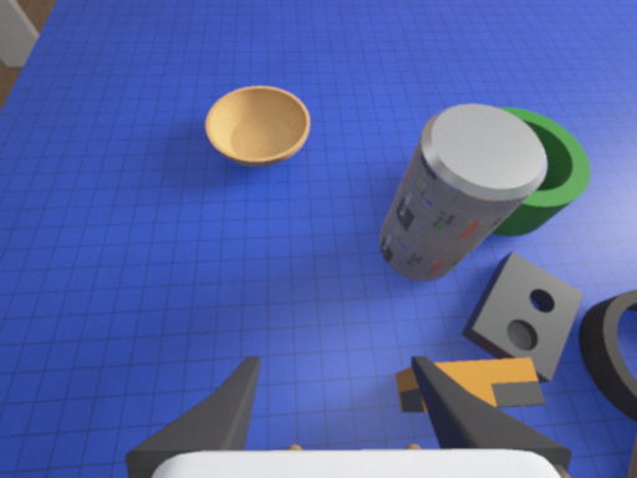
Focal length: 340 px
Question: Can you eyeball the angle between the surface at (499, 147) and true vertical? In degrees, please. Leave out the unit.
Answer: 90

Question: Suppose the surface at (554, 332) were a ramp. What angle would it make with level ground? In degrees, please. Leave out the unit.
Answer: 0

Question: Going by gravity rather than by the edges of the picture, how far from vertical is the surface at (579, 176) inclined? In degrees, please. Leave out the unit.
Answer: 89

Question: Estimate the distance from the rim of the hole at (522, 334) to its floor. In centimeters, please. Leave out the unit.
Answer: 0.8

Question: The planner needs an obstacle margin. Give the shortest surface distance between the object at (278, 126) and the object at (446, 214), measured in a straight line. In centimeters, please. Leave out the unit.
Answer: 9.7

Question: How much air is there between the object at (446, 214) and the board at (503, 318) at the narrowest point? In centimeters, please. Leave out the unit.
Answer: 2.9

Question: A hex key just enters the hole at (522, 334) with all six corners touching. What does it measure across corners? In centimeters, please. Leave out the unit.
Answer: 2.2

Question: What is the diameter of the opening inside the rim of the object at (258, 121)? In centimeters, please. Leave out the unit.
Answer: 8.7

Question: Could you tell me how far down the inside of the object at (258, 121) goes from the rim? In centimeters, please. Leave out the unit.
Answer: 2.2

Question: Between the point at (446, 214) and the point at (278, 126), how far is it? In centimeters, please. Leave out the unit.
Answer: 20.7

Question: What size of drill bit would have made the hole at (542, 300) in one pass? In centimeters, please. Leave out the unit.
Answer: 1.8

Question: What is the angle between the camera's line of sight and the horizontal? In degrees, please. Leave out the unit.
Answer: 63

